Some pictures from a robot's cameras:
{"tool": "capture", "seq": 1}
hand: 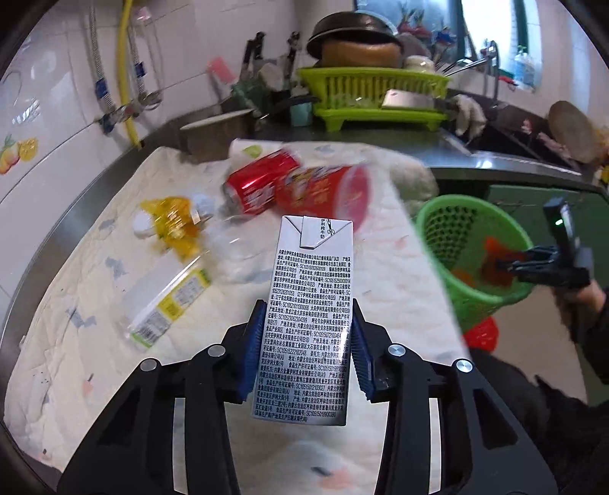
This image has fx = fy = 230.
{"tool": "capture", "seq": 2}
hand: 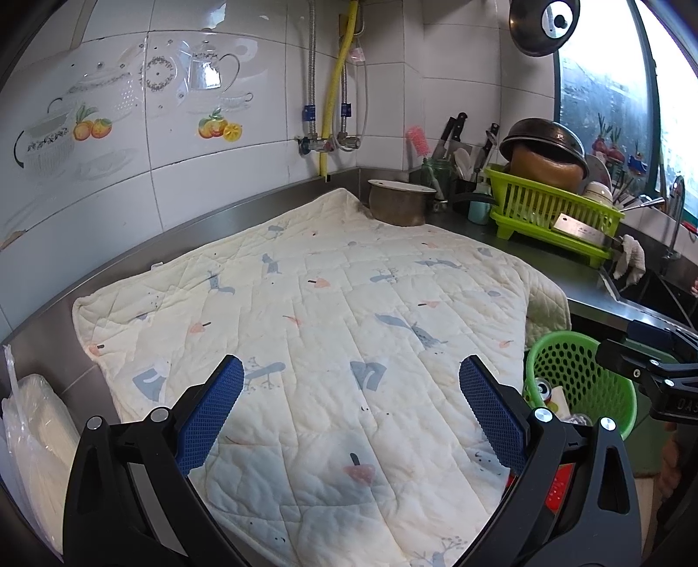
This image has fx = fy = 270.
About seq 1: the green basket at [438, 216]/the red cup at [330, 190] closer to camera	The red cup
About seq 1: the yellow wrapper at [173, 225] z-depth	22.5 centimeters
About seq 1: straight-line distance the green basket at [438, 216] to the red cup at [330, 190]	33.2 centimeters
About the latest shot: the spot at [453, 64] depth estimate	66.0 centimeters
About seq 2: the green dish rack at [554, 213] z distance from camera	51.8 centimeters
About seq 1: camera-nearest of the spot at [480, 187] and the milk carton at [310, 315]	The milk carton at [310, 315]
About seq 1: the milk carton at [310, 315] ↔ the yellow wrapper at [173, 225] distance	19.8 centimeters
